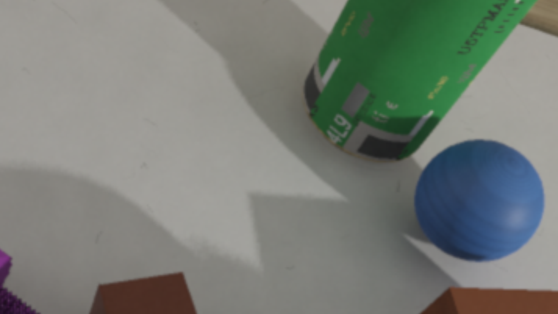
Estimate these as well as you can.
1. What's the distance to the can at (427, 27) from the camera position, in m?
About 0.231 metres.
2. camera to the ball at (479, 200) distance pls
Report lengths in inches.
About 9.3 inches from the camera.
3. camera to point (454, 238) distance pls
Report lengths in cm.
24.3 centimetres from the camera.
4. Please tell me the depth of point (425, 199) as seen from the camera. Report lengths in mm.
Approximately 249 millimetres.
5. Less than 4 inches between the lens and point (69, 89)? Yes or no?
No.
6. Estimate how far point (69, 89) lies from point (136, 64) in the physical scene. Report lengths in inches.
Straight line: 1.2 inches.
